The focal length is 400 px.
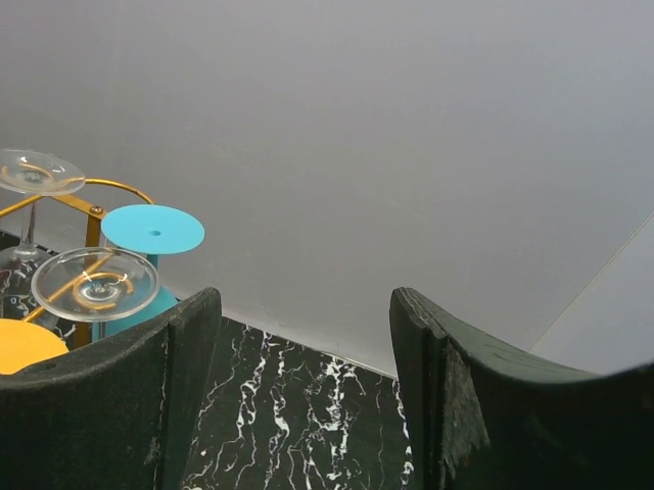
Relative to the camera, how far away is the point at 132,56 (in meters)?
0.585

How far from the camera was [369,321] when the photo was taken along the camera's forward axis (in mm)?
749

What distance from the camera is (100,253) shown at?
27.0 cm

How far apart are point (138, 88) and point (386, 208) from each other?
424 mm

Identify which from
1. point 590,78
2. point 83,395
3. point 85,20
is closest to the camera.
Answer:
point 83,395

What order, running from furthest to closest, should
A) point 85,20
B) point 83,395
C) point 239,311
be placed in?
point 239,311, point 85,20, point 83,395

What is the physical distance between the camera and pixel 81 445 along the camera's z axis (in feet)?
0.204

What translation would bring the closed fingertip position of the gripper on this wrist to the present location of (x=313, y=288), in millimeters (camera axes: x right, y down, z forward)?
(-18, 55, 580)

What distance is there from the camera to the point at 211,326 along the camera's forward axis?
0.136m

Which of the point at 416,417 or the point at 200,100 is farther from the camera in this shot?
the point at 200,100

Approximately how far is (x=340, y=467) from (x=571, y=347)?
1.308ft

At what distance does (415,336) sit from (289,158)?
548mm

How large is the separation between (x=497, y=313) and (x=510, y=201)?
0.212 m

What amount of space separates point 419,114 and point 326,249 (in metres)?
0.263

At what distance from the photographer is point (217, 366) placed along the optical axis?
64.3 cm

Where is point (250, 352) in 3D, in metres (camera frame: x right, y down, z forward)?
(-0.133, 0.180, 0.694)

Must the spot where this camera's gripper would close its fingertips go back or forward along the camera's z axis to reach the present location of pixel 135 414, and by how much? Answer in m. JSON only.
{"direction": "back", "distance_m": 0.072}

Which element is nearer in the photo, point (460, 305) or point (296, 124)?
point (296, 124)

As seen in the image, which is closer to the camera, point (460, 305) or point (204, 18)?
point (204, 18)

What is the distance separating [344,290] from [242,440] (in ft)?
0.971

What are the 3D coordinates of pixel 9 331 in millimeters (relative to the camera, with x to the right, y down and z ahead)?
(-161, 42, 201)

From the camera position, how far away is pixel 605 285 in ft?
1.998

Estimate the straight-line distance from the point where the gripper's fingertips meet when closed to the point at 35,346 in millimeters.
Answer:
150

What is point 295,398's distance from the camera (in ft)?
2.119

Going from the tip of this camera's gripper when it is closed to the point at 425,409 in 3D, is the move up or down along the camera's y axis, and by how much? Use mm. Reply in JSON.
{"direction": "down", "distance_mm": 25}

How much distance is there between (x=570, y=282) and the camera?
0.666 meters

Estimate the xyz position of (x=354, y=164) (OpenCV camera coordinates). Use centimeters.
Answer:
(4.1, -13.0, 62.1)
